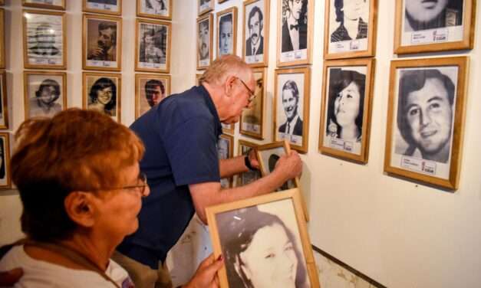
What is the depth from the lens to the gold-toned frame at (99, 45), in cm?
238.9
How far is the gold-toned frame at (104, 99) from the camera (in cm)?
243.9
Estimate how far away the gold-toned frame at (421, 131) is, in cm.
98.7
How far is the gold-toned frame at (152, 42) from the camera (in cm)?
251.6
